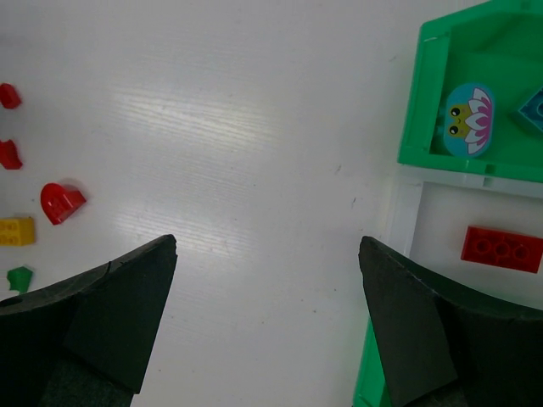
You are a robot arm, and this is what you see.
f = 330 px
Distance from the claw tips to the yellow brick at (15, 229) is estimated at 14.8 inches.
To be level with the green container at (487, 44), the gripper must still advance 7.8 inches.
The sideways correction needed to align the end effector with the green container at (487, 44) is 7.1 inches right.
